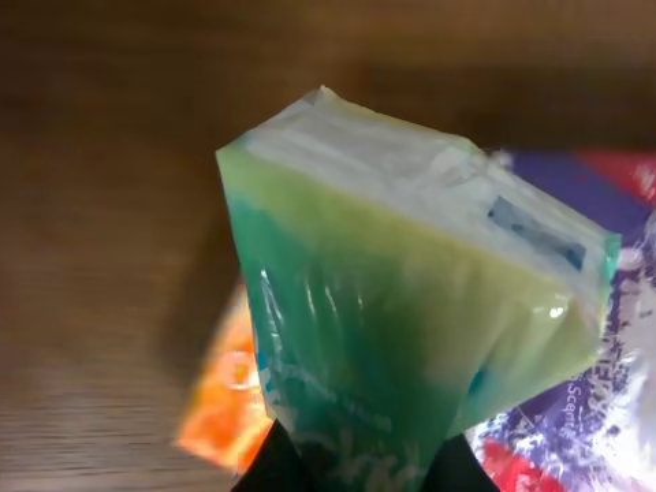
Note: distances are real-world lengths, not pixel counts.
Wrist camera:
(1) how far apart pixel (245, 127) and pixel (476, 99)
A rough figure will do. Spell it out.
Solution: Eighty-one millimetres.
(2) Out of pixel (371, 354) and pixel (181, 90), which is closer in?
Solution: Pixel (371, 354).
(3) Let me know the depth of pixel (401, 436). A rough figure will do. Spell it out.
Solution: Sixty-eight millimetres.
(4) Camera distance of pixel (476, 99)? A rough figure will do. Spell it out.
Solution: One hundred fifty-one millimetres.
(5) what depth is pixel (44, 115) at
A rough figure will do. Spell it out.
Solution: One hundred fifty-eight millimetres.
(6) Tell me the distance from the viewpoint to pixel (282, 78). A rough figure will do. Spell it out.
Solution: One hundred fifty-three millimetres.
(7) I need the actual distance from pixel (282, 78) to pixel (181, 90), not the on-screen one. A rough figure will do. Spell it out.
Solution: Thirty-four millimetres.
